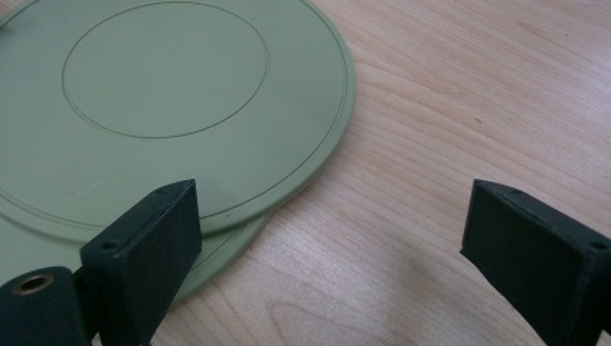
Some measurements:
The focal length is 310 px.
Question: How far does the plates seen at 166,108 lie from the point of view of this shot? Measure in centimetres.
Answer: 11.4 centimetres.

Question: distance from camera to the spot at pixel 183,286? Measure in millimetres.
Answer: 95 millimetres.

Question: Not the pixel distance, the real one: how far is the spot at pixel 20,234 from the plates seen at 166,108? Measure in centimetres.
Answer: 5.7 centimetres.

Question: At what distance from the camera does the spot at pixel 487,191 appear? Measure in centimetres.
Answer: 8.2 centimetres.

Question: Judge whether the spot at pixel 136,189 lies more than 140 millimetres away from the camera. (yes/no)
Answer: No.

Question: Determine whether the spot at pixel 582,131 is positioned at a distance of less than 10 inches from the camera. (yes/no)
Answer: Yes.

